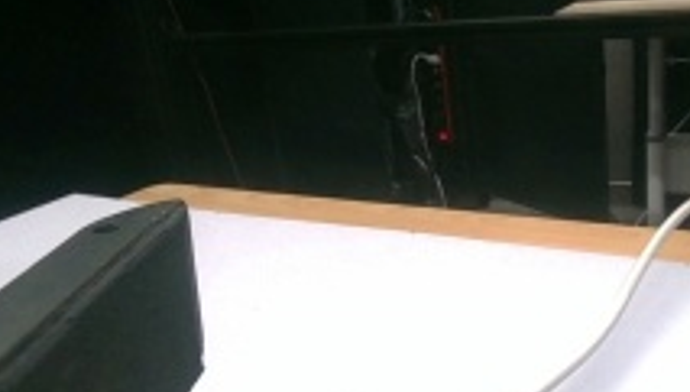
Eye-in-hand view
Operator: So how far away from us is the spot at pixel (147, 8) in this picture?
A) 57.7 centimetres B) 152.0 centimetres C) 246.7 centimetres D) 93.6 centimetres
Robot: B
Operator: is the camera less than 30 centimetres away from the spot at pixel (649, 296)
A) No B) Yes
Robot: A
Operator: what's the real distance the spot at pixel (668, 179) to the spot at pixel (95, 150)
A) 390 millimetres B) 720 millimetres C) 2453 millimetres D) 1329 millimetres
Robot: D
